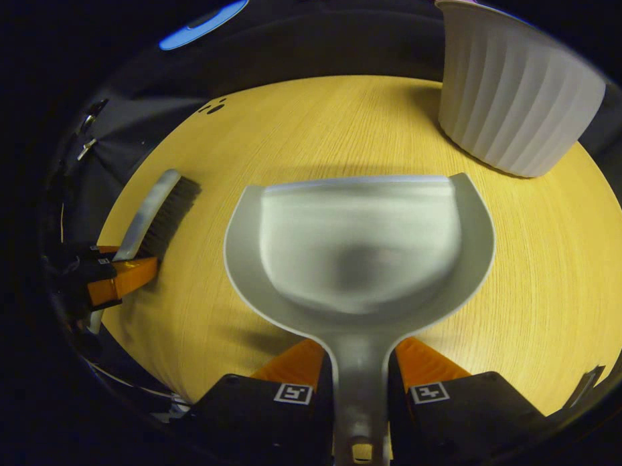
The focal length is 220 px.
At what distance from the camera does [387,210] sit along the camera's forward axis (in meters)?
0.172

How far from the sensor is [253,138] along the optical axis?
1.003 feet

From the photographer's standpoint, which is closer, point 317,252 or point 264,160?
point 317,252

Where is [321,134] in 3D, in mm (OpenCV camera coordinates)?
(8, -152, 262)

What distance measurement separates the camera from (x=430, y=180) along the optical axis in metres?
0.163

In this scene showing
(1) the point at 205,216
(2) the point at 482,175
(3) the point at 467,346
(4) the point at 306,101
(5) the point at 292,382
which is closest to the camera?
(5) the point at 292,382

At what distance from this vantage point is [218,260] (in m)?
0.210

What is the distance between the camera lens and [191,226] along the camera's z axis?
0.811 ft

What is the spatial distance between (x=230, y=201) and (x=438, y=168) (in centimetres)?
24.2

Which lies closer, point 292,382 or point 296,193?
point 292,382

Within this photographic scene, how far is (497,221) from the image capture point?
146 mm

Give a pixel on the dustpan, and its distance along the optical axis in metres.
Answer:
(357, 254), 0.168 metres

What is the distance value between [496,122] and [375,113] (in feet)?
0.598

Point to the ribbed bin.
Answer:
(518,107)

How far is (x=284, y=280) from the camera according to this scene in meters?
0.170

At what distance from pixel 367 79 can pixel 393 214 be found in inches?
15.52

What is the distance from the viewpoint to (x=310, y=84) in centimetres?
36.9

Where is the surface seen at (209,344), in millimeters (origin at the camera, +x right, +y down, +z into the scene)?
(-111, 122, 170)

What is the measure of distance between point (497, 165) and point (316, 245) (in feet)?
0.727
